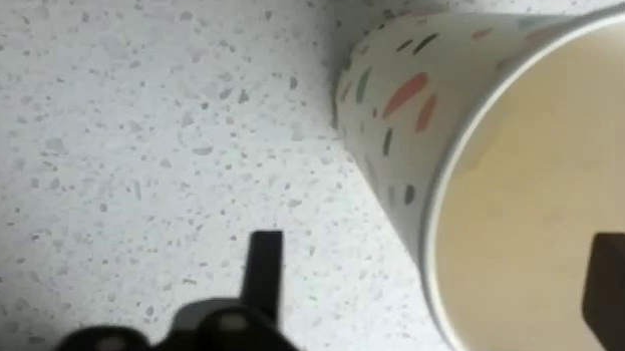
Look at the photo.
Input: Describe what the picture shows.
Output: A pale cup with red, green and dark marks is on a speckled light surface, with dark gripper parts at the edges of the view.
Input: Find the distance between the cup at 554,174 and the camera. Measure in cm. Leave out the unit.
Output: 22.4
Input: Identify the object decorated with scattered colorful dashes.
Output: A patterned paper cup
Input: Okay, pixel 256,324 versus pixel 364,166: which one's closer to the camera?
Output: pixel 256,324
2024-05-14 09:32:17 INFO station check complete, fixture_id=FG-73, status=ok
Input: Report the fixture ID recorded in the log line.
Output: The fixture ID is FG-73.
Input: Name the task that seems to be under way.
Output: Grasping or handling a container
